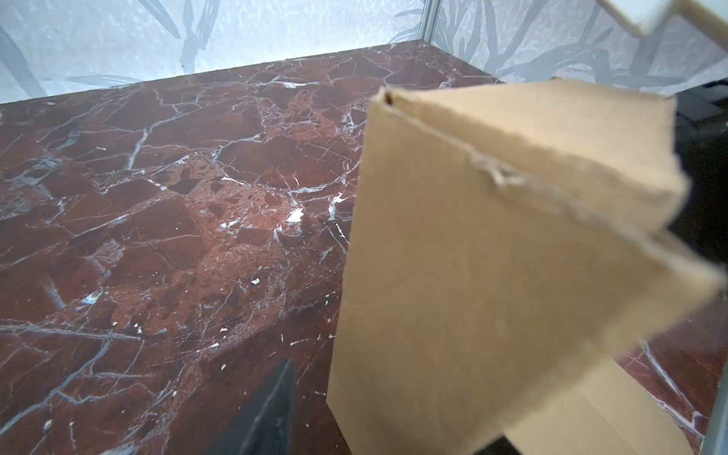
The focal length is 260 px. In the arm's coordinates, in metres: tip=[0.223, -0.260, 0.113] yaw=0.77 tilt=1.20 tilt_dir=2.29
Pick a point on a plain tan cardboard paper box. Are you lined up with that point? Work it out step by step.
Plain tan cardboard paper box: pixel (441, 361)
Spot straight below the gripper: (343, 419)
Offset right in the image ≈ 0.016 m
Offset up in the image ≈ -0.006 m, ignoring height (the point only appears above the landing spot because of the viewpoint)
Image right, in the arm's axes = (cos(yaw), sin(yaw)) = (cos(0.77), sin(0.77)) = (0.718, 0.696)
Image up, in the arm's axes = (-sin(yaw), cos(yaw)) = (-0.696, 0.718)
Move = offset right * image right + offset up * image up = 0.016 * (0.718, 0.696) + (-0.006) * (-0.696, 0.718) = (0.016, 0.007) m
Goal = tip + move = (0.223, -0.260) + (0.016, 0.007) = (0.239, -0.253) m
Distance to move = sqrt(0.016^2 + 0.007^2) = 0.017 m
Lined up (within 0.02 m)? 0.017 < 0.02, so yes
